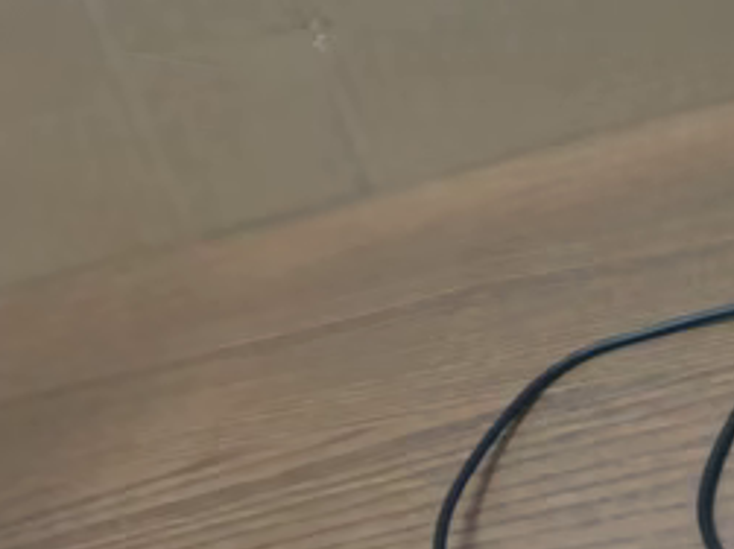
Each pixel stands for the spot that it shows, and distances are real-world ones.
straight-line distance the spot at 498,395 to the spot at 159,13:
36.4 centimetres
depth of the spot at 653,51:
58.3 centimetres
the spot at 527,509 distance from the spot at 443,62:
33.7 centimetres
